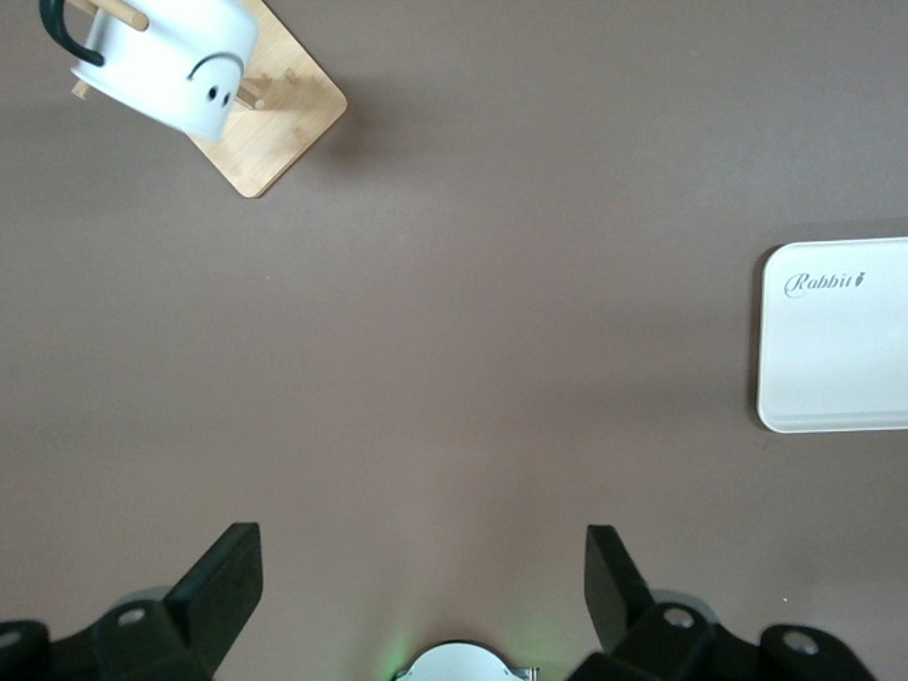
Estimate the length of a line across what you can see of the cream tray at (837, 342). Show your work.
True span ~ 22.0 cm
Edges: (832, 241), (832, 430)
Span in pixels = 430 - 241 = 189 px
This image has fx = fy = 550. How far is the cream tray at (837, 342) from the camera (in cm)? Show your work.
Distance from the camera = focal length * true span / span in pixels = 550 * 22.0 / 189 = 64.0 cm
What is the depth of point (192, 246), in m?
0.643
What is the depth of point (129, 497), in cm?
70.3
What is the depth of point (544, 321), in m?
0.641
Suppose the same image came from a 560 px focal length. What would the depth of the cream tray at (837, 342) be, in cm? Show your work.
Distance from the camera = focal length * true span / span in pixels = 560 * 22.0 / 189 = 65.2 cm
